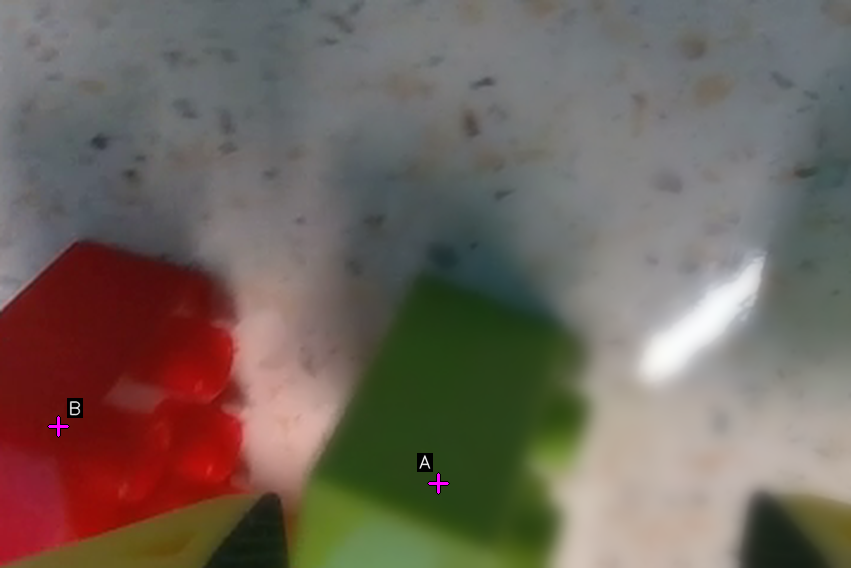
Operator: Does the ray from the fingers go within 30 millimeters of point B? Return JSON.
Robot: {"result": false}
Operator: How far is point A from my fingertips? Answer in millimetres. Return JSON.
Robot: {"result_mm": 12}
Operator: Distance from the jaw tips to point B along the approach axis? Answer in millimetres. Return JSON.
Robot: {"result_mm": 8}
